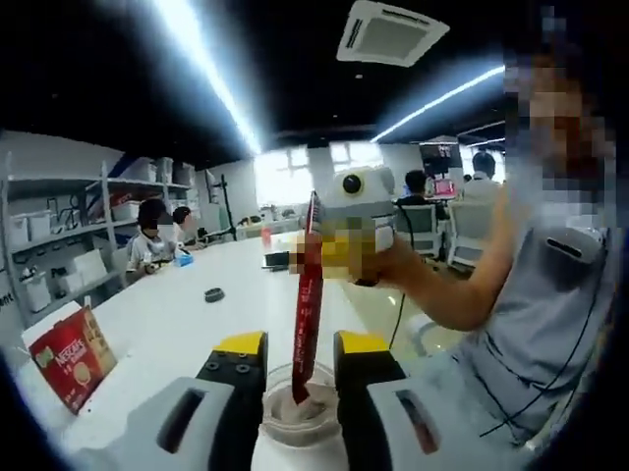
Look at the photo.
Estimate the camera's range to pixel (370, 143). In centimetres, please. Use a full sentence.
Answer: Pixel (370, 143) lies at roughly 517.5 centimetres from the camera.
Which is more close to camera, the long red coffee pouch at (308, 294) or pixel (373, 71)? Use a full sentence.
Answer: Between the long red coffee pouch at (308, 294) and pixel (373, 71), the one closer to the camera is the long red coffee pouch at (308, 294).
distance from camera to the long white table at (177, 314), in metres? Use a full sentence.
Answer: Along the camera's viewing axis, the long white table at (177, 314) is 0.566 metres out.
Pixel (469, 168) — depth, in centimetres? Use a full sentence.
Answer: Pixel (469, 168) lies at roughly 437.5 centimetres from the camera.
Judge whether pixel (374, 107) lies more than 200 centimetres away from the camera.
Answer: Yes.
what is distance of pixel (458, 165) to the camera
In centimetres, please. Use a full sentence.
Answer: Seen from the camera, pixel (458, 165) lies at a depth of 219.8 centimetres.
